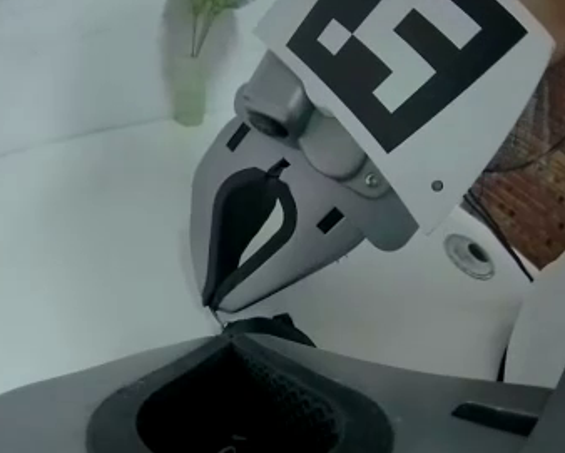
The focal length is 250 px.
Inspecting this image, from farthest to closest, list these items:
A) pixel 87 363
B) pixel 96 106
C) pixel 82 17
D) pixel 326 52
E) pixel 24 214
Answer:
pixel 96 106 → pixel 82 17 → pixel 24 214 → pixel 87 363 → pixel 326 52

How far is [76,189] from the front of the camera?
0.847 feet

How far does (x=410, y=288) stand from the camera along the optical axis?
23.6 centimetres

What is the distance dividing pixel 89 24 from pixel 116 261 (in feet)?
1.345

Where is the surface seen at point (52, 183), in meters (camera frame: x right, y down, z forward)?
(-0.316, -0.059, 0.258)

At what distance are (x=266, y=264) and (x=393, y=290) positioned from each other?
0.486 ft

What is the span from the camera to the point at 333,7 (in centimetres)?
8.2

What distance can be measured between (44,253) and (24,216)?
0.278 feet

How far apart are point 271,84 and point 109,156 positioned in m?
0.350

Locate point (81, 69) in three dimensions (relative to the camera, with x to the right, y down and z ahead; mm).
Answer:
(-334, -275, 299)

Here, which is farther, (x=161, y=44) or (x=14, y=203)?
(x=161, y=44)

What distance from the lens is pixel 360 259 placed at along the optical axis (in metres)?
0.254

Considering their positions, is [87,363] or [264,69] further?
[87,363]

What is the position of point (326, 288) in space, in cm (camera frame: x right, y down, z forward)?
(4.0, 5.4, 22.5)

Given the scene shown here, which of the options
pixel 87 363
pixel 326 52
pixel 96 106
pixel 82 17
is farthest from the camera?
pixel 96 106

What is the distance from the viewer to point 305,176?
0.130 m

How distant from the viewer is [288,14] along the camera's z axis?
0.091 m

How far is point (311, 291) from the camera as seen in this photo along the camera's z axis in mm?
220

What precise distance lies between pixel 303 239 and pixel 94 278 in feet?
0.610

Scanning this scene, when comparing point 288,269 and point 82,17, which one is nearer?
point 288,269

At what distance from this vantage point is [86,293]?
6.71 inches

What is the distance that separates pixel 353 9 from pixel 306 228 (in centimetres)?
10.1

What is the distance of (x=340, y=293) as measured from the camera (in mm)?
224
